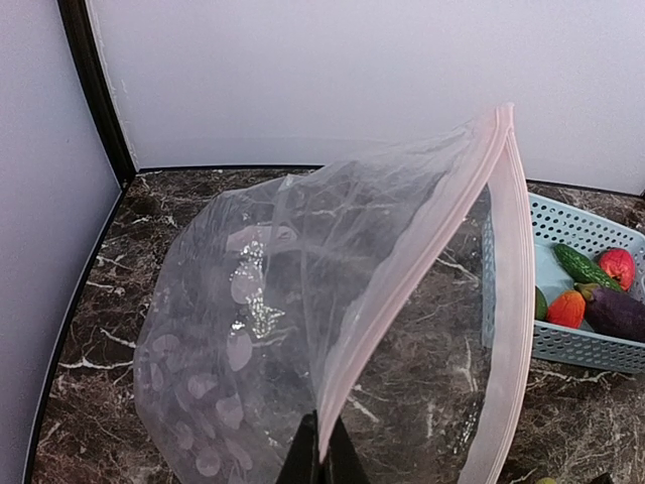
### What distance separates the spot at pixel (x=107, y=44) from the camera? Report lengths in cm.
40.0 centimeters.

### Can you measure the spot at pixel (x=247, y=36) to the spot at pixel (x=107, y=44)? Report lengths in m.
0.222 meters.

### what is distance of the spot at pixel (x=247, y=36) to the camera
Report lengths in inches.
16.3 inches.

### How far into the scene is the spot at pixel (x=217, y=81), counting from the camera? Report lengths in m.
0.464 meters.

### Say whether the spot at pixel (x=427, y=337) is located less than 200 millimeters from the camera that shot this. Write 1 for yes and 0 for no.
0

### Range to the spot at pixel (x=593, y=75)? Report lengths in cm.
41.0 centimeters.

